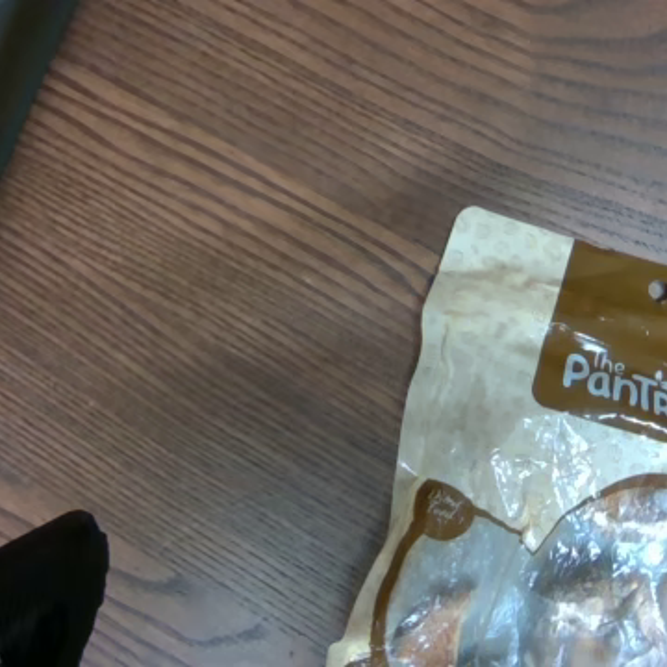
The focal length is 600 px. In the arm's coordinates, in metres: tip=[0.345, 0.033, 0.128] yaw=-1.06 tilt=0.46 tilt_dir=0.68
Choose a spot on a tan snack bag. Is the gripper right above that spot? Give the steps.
Tan snack bag: pixel (640, 399)
Where the gripper would land: (438, 429)
Gap right in the image ≈ 0.066 m
Gap up in the image ≈ 0.012 m
Image right, in the arm's axes = (cos(yaw), sin(yaw)) = (cos(-1.06), sin(-1.06)) = (0.489, -0.872)
Image up, in the arm's axes = (-sin(yaw), cos(yaw)) = (0.872, 0.489)
Move = gap right × image right + gap up × image up = 0.066 × (0.489, -0.872) + 0.012 × (0.872, 0.489) = (0.043, -0.052) m
Target = tip + move = (0.345, 0.033) + (0.043, -0.052) = (0.388, -0.019) m
Distance to move = √(0.043² + (-0.052)²) = 0.067 m
Lined up (within 0.02 m)? 0.067 ≥ 0.02, so no
